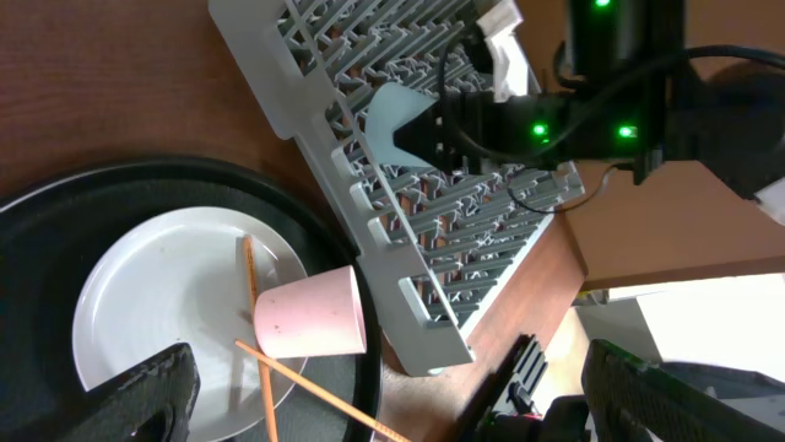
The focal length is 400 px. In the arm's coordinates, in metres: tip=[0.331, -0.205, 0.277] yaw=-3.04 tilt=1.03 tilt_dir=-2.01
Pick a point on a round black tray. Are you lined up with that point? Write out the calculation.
Round black tray: pixel (64, 221)
Spot straight below the gripper: (141, 367)
Error right in the image ≈ -0.070 m
Error up in the image ≈ 0.099 m
Image right, in the arm's axes = (cos(yaw), sin(yaw)) = (cos(-3.04), sin(-3.04)) = (-0.995, -0.101)
Image up, in the arm's axes = (-sin(yaw), cos(yaw)) = (0.101, -0.995)
Move = error right × image right + error up × image up = -0.070 × (-0.995, -0.101) + 0.099 × (0.101, -0.995) = (0.080, -0.091) m
Target = tip + move = (0.331, -0.205) + (0.080, -0.091) = (0.411, -0.296) m
Distance to move = √(0.080² + (-0.091)²) = 0.121 m
Lined up (within 0.02 m)? 0.121 ≥ 0.02, so no
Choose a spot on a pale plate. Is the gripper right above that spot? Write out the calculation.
Pale plate: pixel (164, 290)
Spot straight below the gripper: (141, 367)
Error right in the image ≈ 0.005 m
Error up in the image ≈ 0.059 m
Image right, in the arm's axes = (cos(yaw), sin(yaw)) = (cos(-3.04), sin(-3.04)) = (-0.995, -0.101)
Image up, in the arm's axes = (-sin(yaw), cos(yaw)) = (0.101, -0.995)
Move = error right × image right + error up × image up = 0.005 × (-0.995, -0.101) + 0.059 × (0.101, -0.995) = (0.001, -0.059) m
Target = tip + move = (0.331, -0.205) + (0.001, -0.059) = (0.332, -0.264) m
Distance to move = √(0.001² + (-0.059)²) = 0.059 m
Lined up (within 0.02 m)? 0.059 ≥ 0.02, so no
